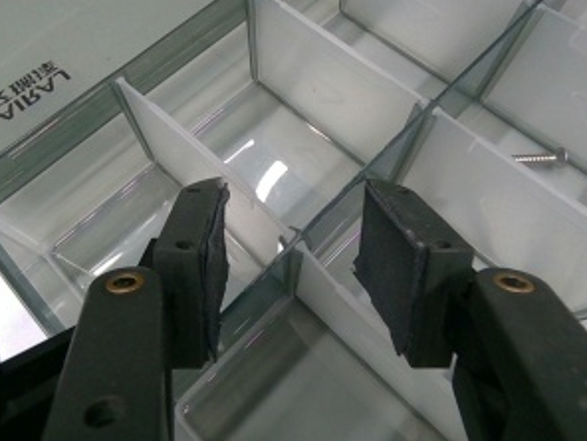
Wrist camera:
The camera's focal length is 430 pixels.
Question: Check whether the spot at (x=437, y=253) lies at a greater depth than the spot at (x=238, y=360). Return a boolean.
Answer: False

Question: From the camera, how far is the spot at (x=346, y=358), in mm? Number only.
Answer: 122

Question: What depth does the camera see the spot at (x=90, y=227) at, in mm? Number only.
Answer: 134

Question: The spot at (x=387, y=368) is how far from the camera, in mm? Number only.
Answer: 112

